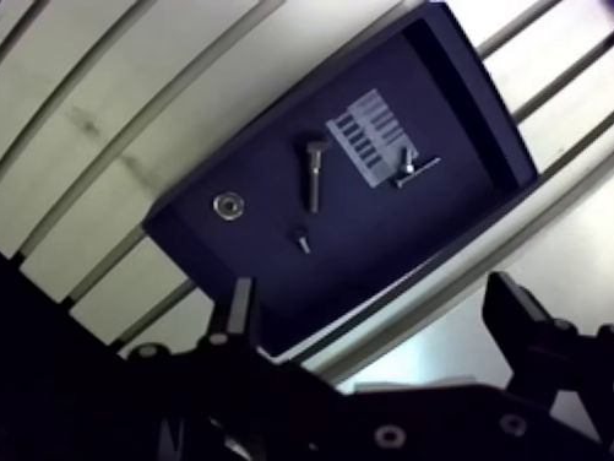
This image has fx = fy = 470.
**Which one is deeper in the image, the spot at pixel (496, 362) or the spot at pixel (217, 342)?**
the spot at pixel (496, 362)

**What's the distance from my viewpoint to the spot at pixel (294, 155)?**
About 11 in.

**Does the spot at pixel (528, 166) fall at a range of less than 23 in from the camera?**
yes

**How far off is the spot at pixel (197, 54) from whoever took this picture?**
The spot at pixel (197, 54) sits about 10 in away.

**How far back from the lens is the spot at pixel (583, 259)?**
13 in from the camera.

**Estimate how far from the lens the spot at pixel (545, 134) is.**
Roughly 11 in.

